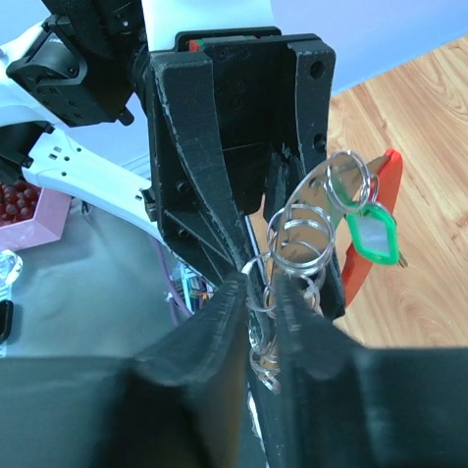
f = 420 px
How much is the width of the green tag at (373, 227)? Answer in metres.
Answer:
0.017 m
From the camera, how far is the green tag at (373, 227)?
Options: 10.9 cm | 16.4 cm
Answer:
16.4 cm
